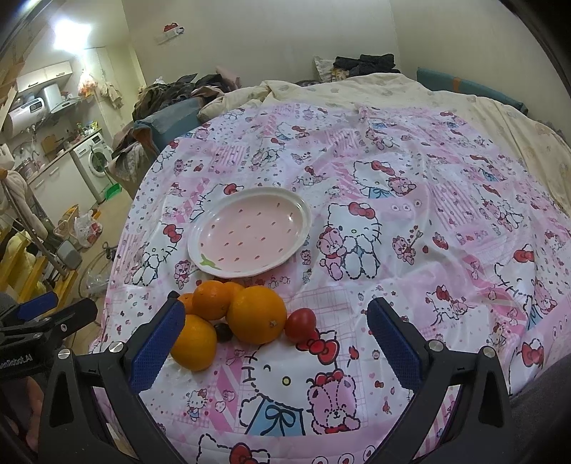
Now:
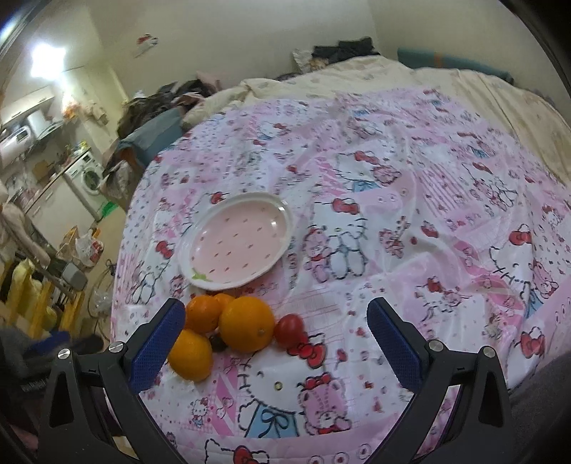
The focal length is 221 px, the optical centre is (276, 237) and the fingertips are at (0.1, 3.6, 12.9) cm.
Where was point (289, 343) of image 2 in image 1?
[299, 337]
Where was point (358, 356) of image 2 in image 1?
[370, 355]
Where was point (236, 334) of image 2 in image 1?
[247, 323]
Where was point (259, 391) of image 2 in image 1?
[264, 386]
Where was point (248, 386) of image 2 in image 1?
[253, 379]
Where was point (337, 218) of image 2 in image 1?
[353, 220]
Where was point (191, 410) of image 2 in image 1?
[186, 402]
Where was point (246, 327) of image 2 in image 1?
[258, 317]
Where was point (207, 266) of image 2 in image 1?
[217, 254]
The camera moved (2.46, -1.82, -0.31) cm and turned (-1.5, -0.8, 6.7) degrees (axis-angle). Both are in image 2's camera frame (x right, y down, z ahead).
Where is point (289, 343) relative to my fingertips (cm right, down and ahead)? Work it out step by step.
Same point in image 1: (299, 337)
Lens distortion: too large to triangulate
Depth by eye ≈ 21.2 cm
Right of the camera ≈ 1.3 cm
Down from the camera ≈ 11.1 cm
From the fingertips = (right, down, depth) − fingertips = (1.3, 11.1, 21.2) − (0.1, 3.6, 12.9) = (1.2, 7.5, 8.3) cm
Between the fingers? no
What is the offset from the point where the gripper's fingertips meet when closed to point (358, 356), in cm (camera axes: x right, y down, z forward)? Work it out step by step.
Same point in image 1: (370, 355)
Lens distortion: too large to triangulate
Depth by eye ≈ 17.9 cm
Right of the camera ≈ 7.9 cm
Down from the camera ≈ 11.4 cm
From the fingertips = (right, down, depth) − fingertips = (7.9, 11.4, 17.9) − (0.1, 3.6, 12.9) = (7.8, 7.8, 5.0) cm
Between the fingers? no
